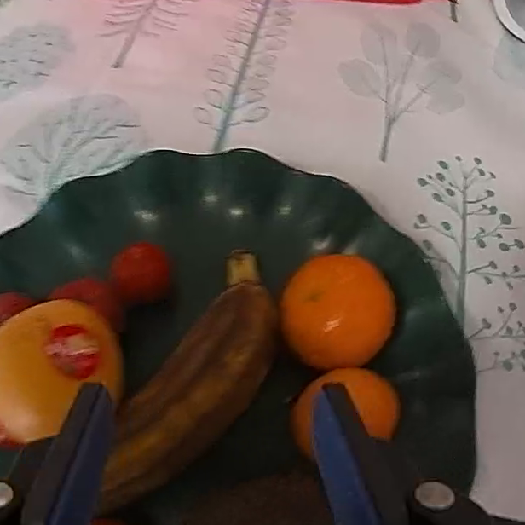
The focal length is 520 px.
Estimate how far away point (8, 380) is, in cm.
16.8
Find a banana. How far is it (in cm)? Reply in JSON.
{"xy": [216, 366], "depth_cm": 18.5}
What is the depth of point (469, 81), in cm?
27.6
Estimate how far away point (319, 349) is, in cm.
19.3
